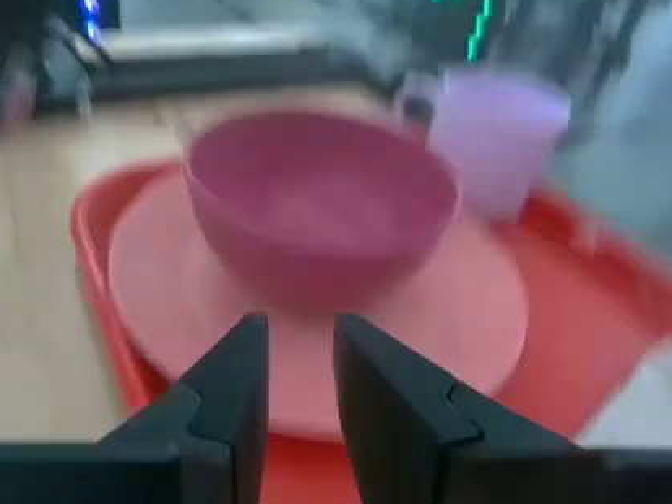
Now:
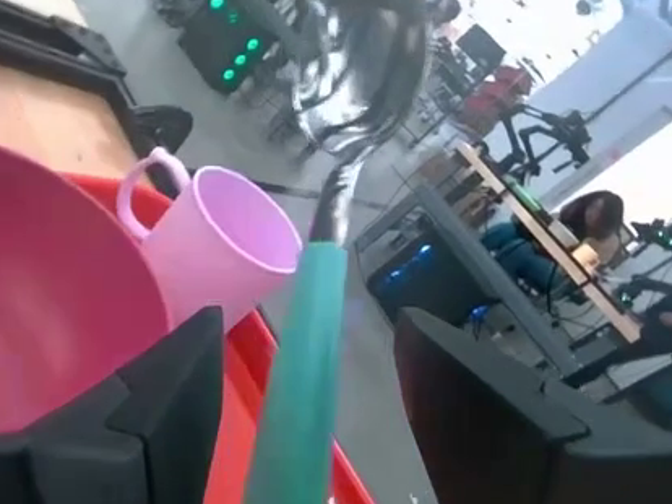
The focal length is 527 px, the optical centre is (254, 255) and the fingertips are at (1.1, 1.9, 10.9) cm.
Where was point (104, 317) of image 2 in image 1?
[405, 191]
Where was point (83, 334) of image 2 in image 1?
[394, 207]
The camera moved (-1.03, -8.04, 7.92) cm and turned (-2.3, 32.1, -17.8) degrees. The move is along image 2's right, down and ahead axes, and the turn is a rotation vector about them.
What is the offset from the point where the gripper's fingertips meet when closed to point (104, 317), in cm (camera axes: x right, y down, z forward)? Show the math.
Match in image 1: (405, 191)
Lens distortion: small
With the camera's turn undone = (405, 191) rotated by (2.3, -32.1, 17.8) degrees = (123, 172)
Disparity in y = 172 - 317 = -145 px
Pixels from centre = 172 - 255 = -83 px
Depth = (focal length * move down - pixels from centre * move ahead) / disparity = (527 * (-8.04) - (-83) * 7.92) / (-145) = (-4237.08 - (-657.36)) / (-145) = -3579.72 / (-145) = 24.7 cm
Right of the camera = (x - centre x) * depth / focal length = (104 - 254) * 24.7 / 527 = -7.0 cm
Down from the camera = (y - centre y) * depth / focal length = (317 - 255) * 24.7 / 527 = 2.9 cm
Offset = (right, down, depth) - fingertips = (-7.0, 2.9, 24.7) - (1.1, 1.9, 10.9) = (-8.1, 1.0, 13.8) cm
Between the fingers? no
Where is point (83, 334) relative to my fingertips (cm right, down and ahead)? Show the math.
Match in image 1: (394, 207)
Lens distortion: small
With the camera's turn undone = (394, 207) rotated by (2.3, -32.1, 17.8) degrees = (107, 184)
Disparity in y = 184 - 334 = -150 px
Pixels from centre = 184 - 255 = -71 px
Depth = (focal length * move down - pixels from centre * move ahead) / disparity = (527 * (-8.04) - (-71) * 7.92) / (-150) = (-4237.08 - (-562.32)) / (-150) = -3674.76 / (-150) = 24.5 cm
Right of the camera = (x - centre x) * depth / focal length = (83 - 254) * 24.5 / 527 = -7.9 cm
Down from the camera = (y - centre y) * depth / focal length = (334 - 255) * 24.5 / 527 = 3.7 cm
Offset = (right, down, depth) - fingertips = (-7.9, 3.7, 24.5) - (1.1, 1.9, 10.9) = (-9.0, 1.8, 13.6) cm
Between the fingers? no
